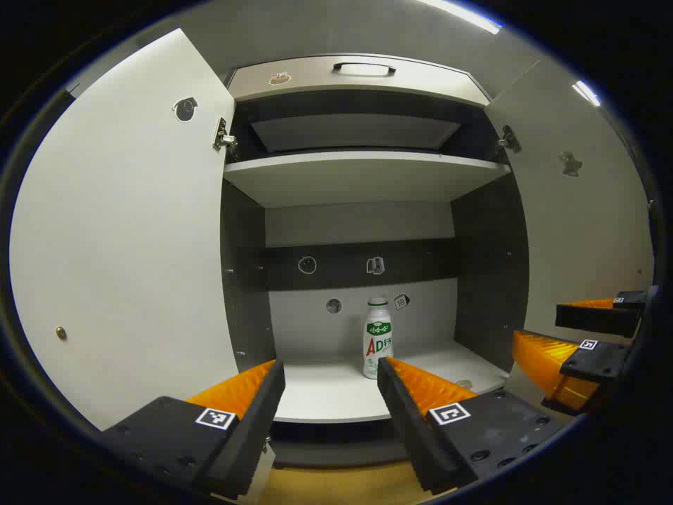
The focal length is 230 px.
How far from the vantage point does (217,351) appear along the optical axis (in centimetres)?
22.9

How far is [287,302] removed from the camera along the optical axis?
0.538 meters

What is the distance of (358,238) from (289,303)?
25.2cm

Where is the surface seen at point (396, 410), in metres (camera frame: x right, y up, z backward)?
(0.033, -0.095, -0.088)

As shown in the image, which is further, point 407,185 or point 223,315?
point 407,185

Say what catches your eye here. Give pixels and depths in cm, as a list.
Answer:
- bottle [378,338]: 39.9 cm
- cabinet [362,175]: 37.3 cm

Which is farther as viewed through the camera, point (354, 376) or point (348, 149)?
point (348, 149)

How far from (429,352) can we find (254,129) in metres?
0.765

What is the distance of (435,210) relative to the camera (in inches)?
22.29

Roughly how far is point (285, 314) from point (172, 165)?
469mm

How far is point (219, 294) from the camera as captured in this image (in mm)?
261

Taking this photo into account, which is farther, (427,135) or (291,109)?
(427,135)

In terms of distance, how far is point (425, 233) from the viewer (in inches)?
22.04

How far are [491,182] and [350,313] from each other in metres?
0.484

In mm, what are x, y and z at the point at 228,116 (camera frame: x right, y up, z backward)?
(-166, 244, -260)

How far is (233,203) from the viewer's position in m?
0.354

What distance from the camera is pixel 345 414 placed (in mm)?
287

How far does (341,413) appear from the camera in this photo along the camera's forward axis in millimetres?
290
